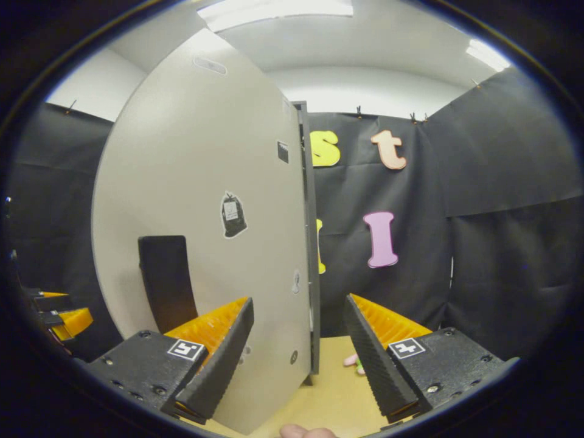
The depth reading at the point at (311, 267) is 380 mm.
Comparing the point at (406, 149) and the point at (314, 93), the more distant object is the point at (314, 93).
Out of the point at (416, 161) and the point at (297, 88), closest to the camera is the point at (416, 161).
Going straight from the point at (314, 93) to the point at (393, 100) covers 564 mm.
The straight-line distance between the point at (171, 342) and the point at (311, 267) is 337 mm.
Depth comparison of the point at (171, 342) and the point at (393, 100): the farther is the point at (393, 100).
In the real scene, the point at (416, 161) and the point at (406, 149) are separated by 95 mm, point to point.
